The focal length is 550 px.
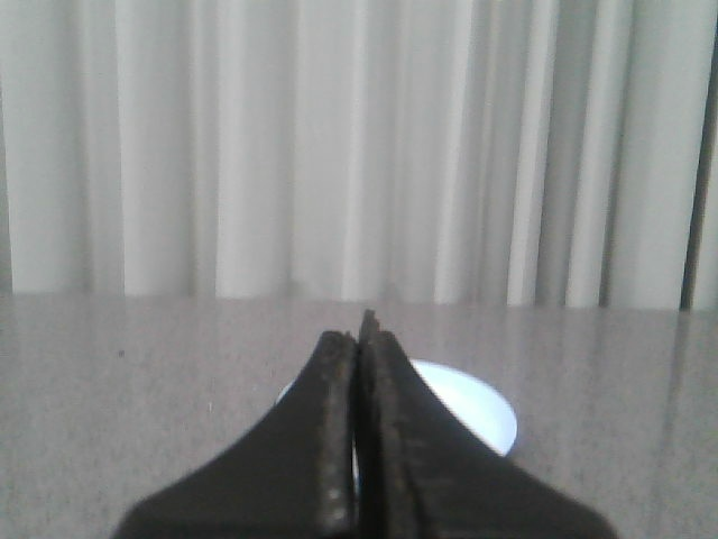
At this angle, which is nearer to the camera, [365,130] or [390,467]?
[390,467]

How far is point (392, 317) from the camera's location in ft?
2.358

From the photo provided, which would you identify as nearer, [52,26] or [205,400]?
[205,400]

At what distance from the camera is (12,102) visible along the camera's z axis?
0.717 m

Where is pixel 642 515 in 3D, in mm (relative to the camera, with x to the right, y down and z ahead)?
(172, 165, 338)

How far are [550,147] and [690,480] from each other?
1.606ft

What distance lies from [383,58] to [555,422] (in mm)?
496

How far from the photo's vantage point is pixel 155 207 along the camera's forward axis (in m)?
0.753

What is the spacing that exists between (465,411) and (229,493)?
1.379 feet

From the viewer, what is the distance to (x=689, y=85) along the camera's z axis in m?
0.732

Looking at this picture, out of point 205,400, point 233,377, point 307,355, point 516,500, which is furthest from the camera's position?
point 307,355

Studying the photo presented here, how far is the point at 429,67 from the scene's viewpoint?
0.741m

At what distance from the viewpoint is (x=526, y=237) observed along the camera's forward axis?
2.513ft

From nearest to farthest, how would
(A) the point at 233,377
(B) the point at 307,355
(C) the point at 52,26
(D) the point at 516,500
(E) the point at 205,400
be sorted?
(D) the point at 516,500 < (E) the point at 205,400 < (A) the point at 233,377 < (B) the point at 307,355 < (C) the point at 52,26

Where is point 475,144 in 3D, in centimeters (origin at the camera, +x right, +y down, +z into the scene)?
(15.7, -13.6, 75.0)

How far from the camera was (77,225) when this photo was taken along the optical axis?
77.4 cm

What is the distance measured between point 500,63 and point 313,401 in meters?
0.734

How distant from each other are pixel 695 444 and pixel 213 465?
18.24 inches

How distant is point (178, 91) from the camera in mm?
737

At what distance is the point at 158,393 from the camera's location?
483 millimetres

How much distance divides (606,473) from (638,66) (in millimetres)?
575

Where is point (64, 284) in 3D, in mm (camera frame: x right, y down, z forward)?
(-416, 56, 781)
